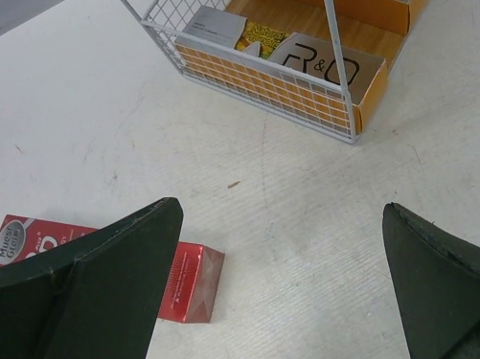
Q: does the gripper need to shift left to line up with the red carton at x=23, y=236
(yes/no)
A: Yes
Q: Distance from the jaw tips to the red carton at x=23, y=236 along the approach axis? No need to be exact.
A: 7 cm
